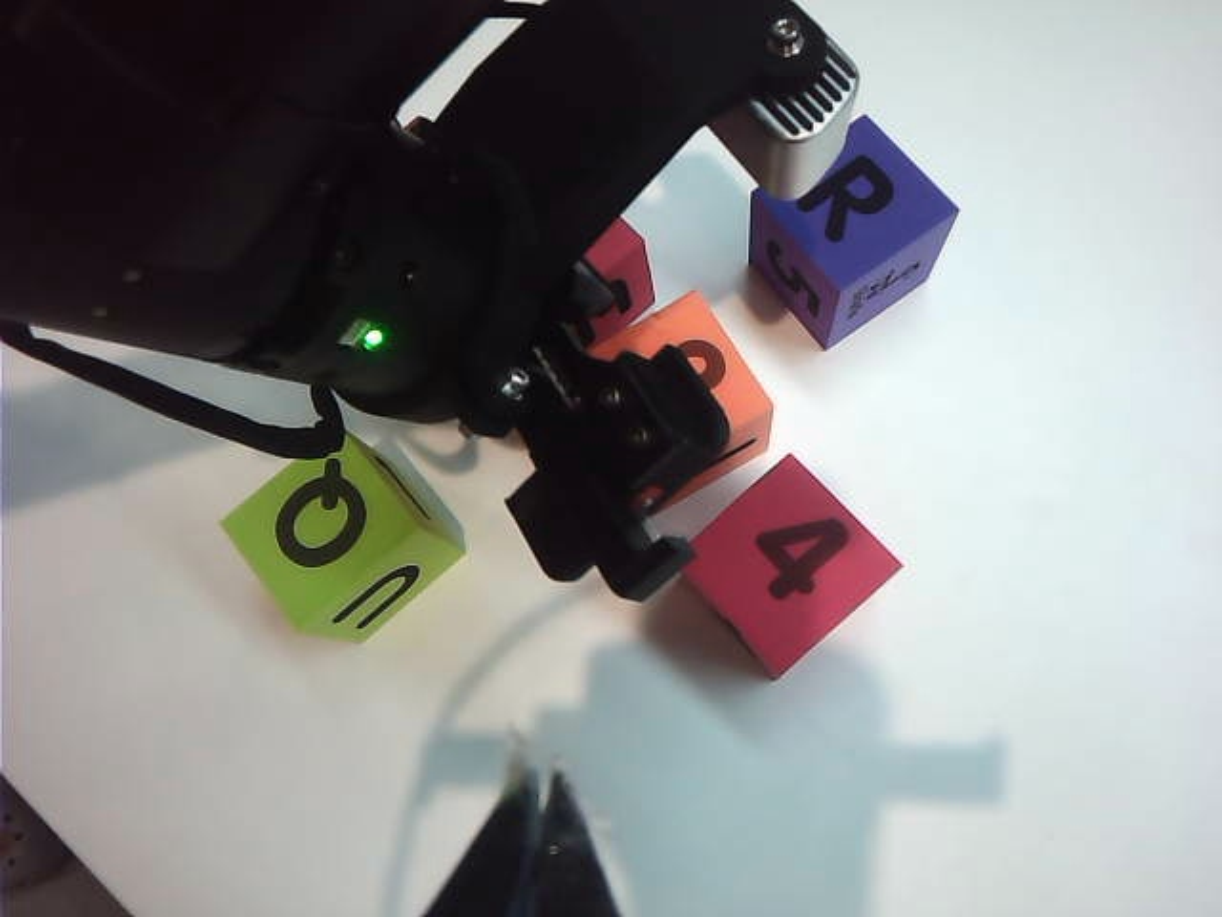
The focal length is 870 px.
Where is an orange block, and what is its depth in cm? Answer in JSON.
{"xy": [690, 325], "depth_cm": 29.6}
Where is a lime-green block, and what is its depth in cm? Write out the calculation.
Position in the image: (346, 543)
Opposite edges: (289, 467), (402, 606)
Size in pixels = sqrt((402 - 289)**2 + (606 - 467)**2) = 179 px
Real size ~ 6.5 cm
Depth = focal length * real size / size in pixels = 870 * 6.5 / 179 = 31.6 cm
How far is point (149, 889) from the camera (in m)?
0.313
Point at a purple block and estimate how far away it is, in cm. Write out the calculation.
Position in the image: (842, 249)
Opposite edges: (776, 286), (919, 171)
Size in pixels = sqrt((919 - 776)**2 + (286 - 171)**2) = 184 px
Real size ~ 6.4 cm
Depth = focal length * real size / size in pixels = 870 * 6.4 / 184 = 30.3 cm
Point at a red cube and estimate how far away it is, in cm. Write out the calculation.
Position in the image: (787, 562)
Opposite edges: (725, 618), (845, 509)
Size in pixels = sqrt((845 - 725)**2 + (618 - 509)**2) = 162 px
Real size ~ 5.1 cm
Depth = focal length * real size / size in pixels = 870 * 5.1 / 162 = 27.4 cm
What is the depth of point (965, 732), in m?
0.298
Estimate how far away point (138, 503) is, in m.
0.357
